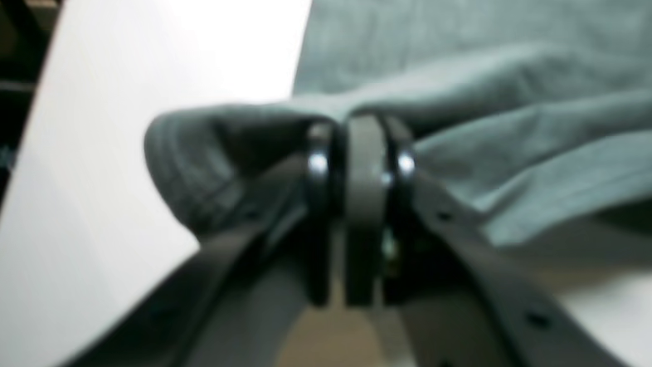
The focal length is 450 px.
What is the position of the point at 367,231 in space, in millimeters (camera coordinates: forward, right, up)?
(97, 9, -10)

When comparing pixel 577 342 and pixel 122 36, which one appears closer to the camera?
pixel 577 342

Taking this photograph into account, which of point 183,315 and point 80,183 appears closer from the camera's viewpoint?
point 183,315

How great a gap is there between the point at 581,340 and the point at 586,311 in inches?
7.75

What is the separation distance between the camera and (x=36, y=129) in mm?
321

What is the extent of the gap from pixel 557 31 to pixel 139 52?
0.884 ft

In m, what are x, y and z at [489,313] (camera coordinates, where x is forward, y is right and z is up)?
(0.063, 0.023, -0.018)

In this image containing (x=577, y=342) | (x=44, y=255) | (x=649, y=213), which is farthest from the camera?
(x=44, y=255)

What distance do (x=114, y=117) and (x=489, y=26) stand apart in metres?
0.249

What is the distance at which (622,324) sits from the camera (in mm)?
219

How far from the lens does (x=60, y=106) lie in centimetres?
32.1

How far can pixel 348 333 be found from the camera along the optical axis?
0.808 ft

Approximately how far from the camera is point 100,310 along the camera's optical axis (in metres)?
0.283

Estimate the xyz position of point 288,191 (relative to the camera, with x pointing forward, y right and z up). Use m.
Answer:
(0.094, -0.008, -0.002)

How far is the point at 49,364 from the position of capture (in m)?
0.283

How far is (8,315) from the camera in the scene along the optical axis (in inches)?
11.66

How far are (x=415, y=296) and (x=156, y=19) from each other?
0.975 ft

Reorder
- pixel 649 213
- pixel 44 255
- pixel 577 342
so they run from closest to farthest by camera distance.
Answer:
pixel 577 342 < pixel 649 213 < pixel 44 255

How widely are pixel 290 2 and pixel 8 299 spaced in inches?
10.39

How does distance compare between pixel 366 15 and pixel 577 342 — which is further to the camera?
pixel 366 15

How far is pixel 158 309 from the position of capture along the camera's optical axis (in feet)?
0.211

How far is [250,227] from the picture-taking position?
0.083 meters
